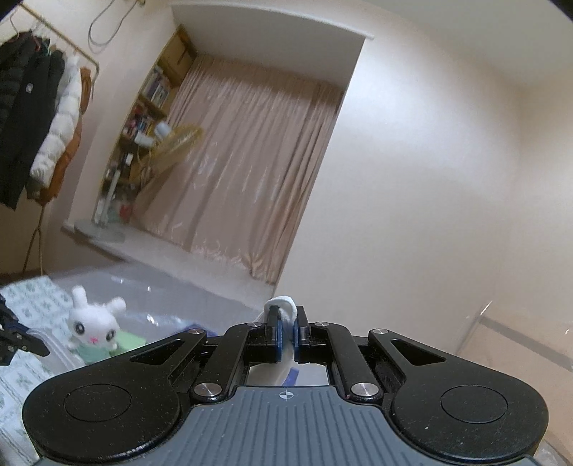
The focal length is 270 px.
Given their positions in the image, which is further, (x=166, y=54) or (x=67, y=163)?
(x=166, y=54)

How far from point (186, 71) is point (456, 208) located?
250.7cm

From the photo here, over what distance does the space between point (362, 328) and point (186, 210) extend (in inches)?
62.88

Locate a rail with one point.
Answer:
[64,38]

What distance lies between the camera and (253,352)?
0.318 feet

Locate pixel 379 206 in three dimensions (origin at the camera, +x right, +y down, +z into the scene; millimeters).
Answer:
(482, -212, 1326)

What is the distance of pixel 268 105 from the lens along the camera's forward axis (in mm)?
2045

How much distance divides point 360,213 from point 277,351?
1.306m

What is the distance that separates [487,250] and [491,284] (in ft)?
0.751

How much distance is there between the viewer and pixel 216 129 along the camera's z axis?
2.052m

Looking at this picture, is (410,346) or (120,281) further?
(120,281)

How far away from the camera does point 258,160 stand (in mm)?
2063

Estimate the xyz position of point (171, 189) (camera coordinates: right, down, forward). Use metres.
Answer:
(-0.964, -0.484, 2.055)

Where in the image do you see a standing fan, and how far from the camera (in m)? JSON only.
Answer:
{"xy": [172, 143], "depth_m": 1.522}

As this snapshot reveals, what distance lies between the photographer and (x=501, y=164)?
1.297m

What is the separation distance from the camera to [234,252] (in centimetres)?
209.4

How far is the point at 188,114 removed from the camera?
6.678 ft

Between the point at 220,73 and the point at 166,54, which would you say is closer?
the point at 166,54

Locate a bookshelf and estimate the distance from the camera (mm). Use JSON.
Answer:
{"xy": [150, 108], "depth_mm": 1814}

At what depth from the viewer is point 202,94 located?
2032 mm
